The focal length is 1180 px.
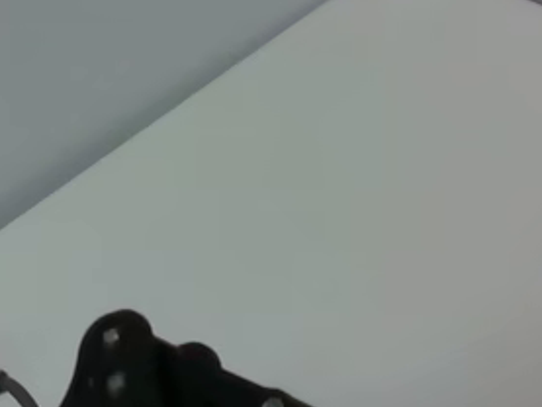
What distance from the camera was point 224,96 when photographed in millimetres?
715

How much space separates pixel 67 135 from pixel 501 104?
0.258 metres

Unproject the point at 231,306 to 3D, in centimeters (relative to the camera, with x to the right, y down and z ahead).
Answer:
(-1.9, 5.0, 57.6)

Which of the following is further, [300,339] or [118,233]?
[118,233]

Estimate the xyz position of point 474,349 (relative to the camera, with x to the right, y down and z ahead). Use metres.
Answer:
(0.082, 0.059, 0.498)

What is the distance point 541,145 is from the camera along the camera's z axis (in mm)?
572

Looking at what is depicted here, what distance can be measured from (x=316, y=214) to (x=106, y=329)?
0.385 m

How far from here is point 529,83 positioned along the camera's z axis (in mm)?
610

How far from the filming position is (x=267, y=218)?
0.613m

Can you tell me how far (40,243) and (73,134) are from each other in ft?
0.244

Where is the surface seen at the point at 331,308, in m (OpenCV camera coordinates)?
(0.027, 0.048, 0.547)

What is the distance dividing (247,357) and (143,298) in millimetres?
82

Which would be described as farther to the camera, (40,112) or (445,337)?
(40,112)

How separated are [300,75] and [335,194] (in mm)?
118

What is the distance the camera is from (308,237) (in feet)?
1.932

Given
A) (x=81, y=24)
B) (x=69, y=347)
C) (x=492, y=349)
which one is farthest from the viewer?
(x=81, y=24)

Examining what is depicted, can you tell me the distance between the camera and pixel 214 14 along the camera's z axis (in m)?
0.722

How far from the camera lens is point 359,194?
1.959 ft

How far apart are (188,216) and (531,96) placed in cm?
18.6

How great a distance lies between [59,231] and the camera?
677mm

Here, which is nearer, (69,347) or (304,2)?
(69,347)

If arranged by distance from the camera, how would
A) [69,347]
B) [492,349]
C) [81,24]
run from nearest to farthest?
[492,349] < [69,347] < [81,24]

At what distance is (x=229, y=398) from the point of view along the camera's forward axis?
20.1 cm
